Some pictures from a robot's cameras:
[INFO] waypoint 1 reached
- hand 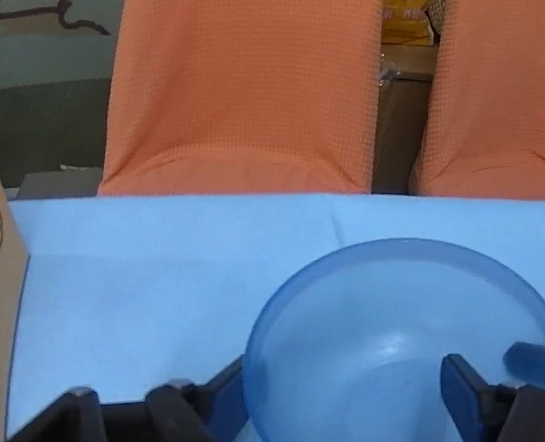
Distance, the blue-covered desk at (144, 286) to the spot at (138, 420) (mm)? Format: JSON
{"estimate_mm": 122}
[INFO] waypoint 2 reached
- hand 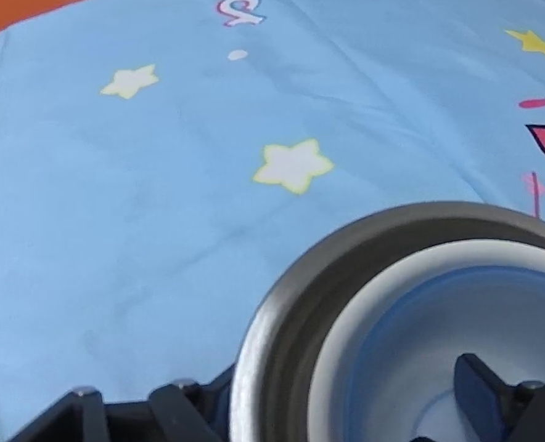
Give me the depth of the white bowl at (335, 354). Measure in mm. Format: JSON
{"estimate_mm": 111}
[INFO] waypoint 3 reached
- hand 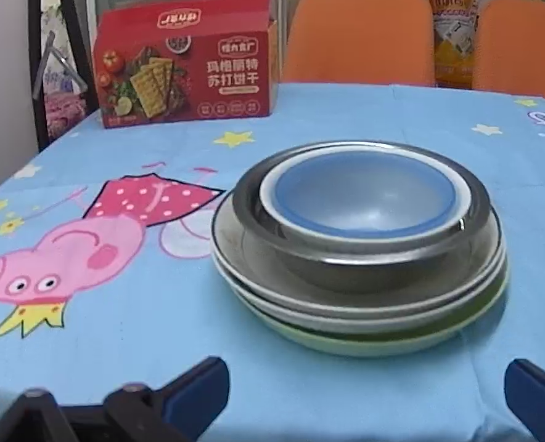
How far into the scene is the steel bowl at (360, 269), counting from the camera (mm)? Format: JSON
{"estimate_mm": 205}
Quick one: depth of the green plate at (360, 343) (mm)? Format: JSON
{"estimate_mm": 207}
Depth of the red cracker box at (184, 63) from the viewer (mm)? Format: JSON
{"estimate_mm": 529}
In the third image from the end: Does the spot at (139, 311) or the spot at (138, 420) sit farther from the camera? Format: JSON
{"estimate": "spot at (139, 311)"}
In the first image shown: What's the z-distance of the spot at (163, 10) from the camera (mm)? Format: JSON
{"estimate_mm": 564}
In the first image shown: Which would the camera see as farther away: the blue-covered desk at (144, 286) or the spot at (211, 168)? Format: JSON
{"estimate": "spot at (211, 168)"}
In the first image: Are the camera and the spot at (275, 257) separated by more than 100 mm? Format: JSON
{"estimate": true}
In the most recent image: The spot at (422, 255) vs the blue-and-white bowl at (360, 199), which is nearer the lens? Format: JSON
{"estimate": "spot at (422, 255)"}
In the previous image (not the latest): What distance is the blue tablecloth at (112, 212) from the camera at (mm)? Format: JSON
{"estimate_mm": 212}
